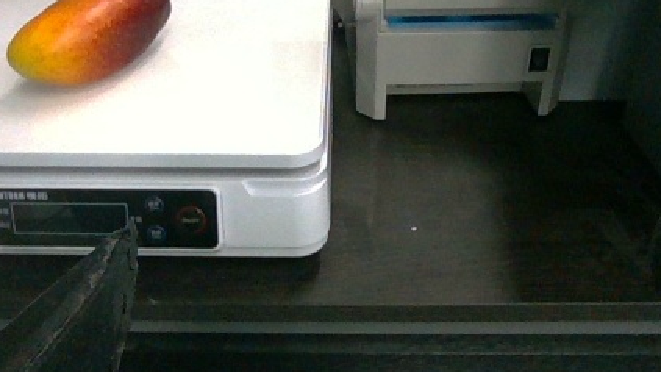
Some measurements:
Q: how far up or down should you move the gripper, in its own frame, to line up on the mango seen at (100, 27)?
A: down 0.086 metres
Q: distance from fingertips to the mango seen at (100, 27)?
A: 0.338 metres
